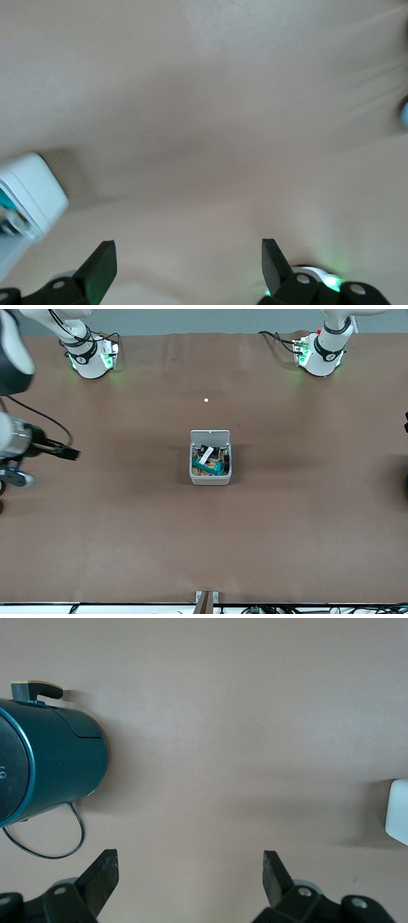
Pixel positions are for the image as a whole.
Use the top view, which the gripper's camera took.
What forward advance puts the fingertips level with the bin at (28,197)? 0.299 metres.
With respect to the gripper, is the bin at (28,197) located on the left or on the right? Left.
